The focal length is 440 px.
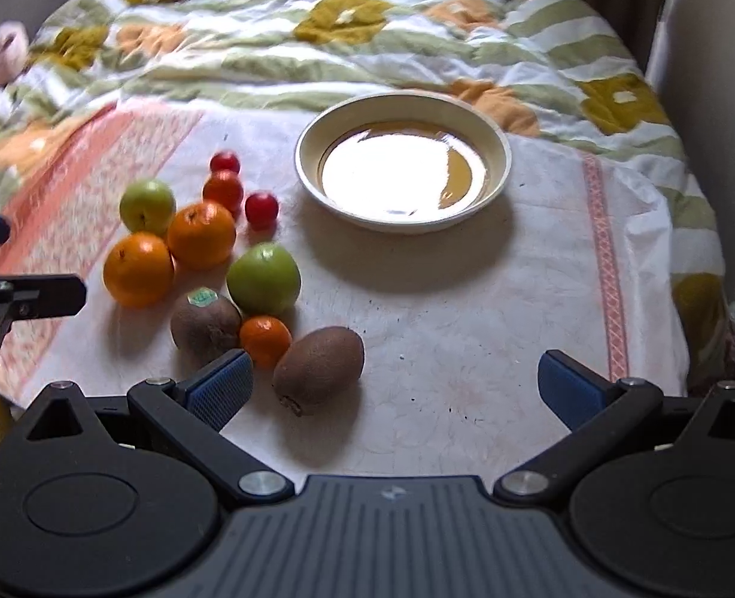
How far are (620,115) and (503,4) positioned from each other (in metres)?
0.628

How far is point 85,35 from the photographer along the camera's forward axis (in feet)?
3.164

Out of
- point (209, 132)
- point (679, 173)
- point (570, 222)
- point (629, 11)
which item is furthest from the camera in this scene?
point (629, 11)

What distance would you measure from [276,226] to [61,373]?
23.2 cm

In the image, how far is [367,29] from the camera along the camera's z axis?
900mm

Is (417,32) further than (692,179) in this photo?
Yes

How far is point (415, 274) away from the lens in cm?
34.9

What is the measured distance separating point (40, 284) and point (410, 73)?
85.3 centimetres

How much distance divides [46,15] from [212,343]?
1.573 meters

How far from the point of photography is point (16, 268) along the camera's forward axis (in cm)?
37.0

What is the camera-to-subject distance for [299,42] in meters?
0.953

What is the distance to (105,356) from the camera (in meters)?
0.315

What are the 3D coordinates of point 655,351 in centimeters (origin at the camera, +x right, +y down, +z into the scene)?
(20.5, 4.3, 27.3)

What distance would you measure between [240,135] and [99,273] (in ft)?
0.722

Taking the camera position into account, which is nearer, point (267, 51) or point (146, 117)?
point (146, 117)

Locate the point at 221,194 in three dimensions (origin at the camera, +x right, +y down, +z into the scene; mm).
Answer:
(-131, -90, 376)

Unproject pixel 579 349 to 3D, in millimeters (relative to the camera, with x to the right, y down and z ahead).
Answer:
(156, 41, 304)

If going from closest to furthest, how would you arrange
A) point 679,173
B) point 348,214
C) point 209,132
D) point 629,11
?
point 348,214 < point 209,132 < point 679,173 < point 629,11

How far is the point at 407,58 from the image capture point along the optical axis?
840mm

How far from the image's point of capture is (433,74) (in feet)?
2.706

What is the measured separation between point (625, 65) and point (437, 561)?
1.133 meters

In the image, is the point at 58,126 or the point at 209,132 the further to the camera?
the point at 58,126

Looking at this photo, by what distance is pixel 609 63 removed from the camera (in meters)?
0.832
